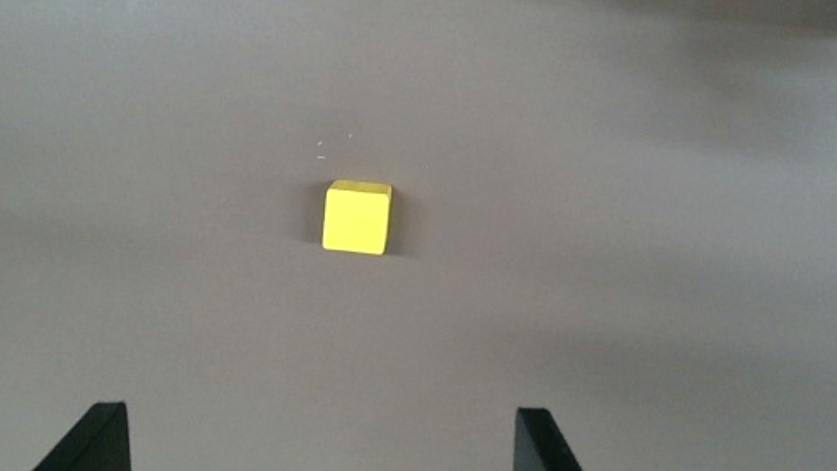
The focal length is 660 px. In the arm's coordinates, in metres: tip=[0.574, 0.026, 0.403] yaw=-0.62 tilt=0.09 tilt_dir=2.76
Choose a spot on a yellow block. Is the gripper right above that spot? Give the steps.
Yellow block: pixel (358, 206)
Spot straight below the gripper: (394, 195)
Offset right in the picture ≈ -0.028 m
Offset up in the picture ≈ -0.007 m
Picture right, in the arm's axes = (cos(yaw), sin(yaw)) = (cos(-0.62), sin(-0.62)) = (0.814, -0.581)
Picture up, in the arm's axes = (-sin(yaw), cos(yaw)) = (0.581, 0.814)
Move = offset right * picture right + offset up * picture up = -0.028 * (0.814, -0.581) + (-0.007) * (0.581, 0.814) = (-0.027, 0.011) m
New position = tip + move = (0.574, 0.026) + (-0.027, 0.011) = (0.547, 0.037) m
Distance to move = sqrt((-0.027)^2 + 0.011^2) = 0.029 m
Lined up (within 0.02 m)? 0.029 >= 0.02, so no
